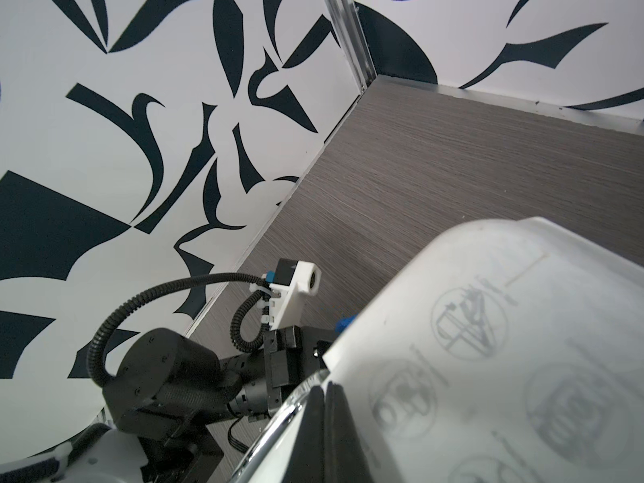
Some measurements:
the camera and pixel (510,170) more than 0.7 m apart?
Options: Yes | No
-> No
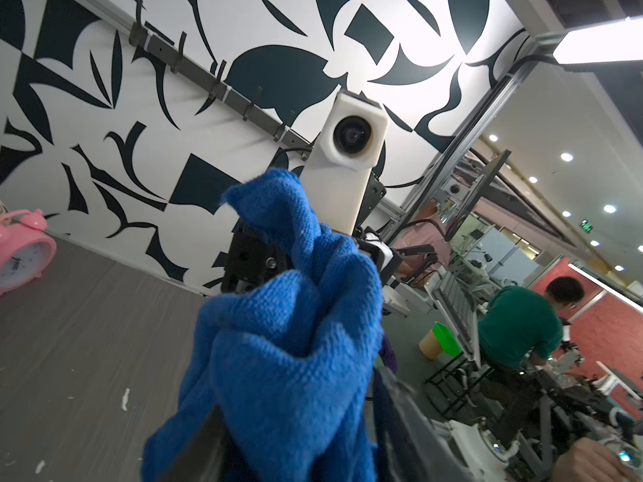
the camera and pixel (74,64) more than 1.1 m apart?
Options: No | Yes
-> No
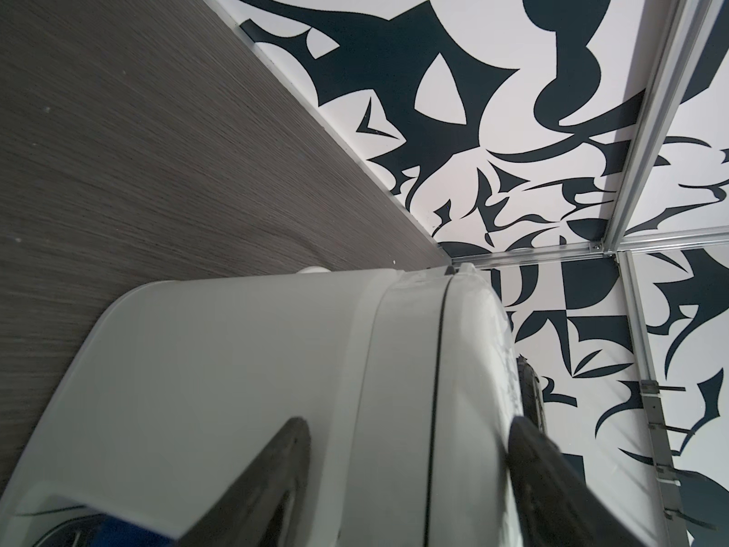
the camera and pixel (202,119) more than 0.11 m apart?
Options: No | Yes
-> Yes
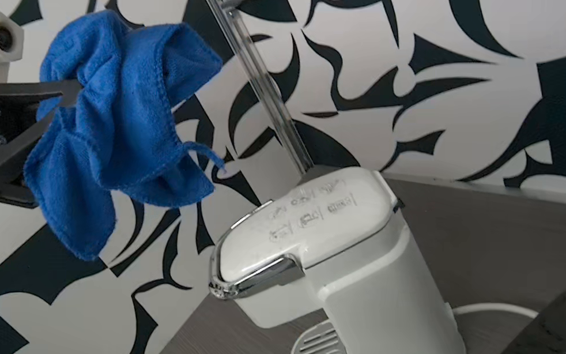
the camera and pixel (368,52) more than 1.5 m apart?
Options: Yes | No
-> No
